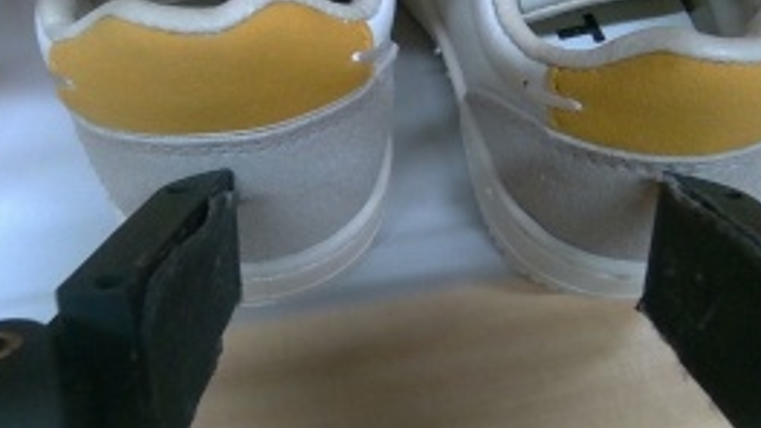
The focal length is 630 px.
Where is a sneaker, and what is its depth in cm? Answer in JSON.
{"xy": [195, 24], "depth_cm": 9.3}
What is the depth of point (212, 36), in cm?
9.6
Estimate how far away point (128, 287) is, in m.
0.07
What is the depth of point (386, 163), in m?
0.13
